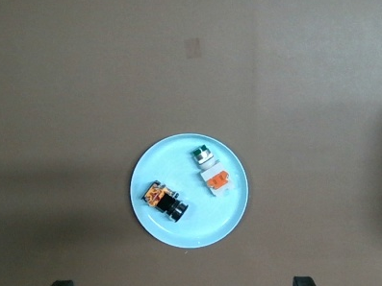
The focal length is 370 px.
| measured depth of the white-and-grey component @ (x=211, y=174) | 22.3 inches |
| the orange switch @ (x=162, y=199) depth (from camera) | 22.8 inches |
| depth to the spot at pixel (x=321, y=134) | 22.9 inches |
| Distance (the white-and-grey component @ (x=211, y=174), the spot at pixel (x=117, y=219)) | 6.8 inches |
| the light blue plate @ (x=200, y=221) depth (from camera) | 23.8 inches |
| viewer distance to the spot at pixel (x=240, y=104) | 22.9 inches |
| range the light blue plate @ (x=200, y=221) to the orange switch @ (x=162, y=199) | 3.0 inches |
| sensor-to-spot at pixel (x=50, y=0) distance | 22.5 inches |
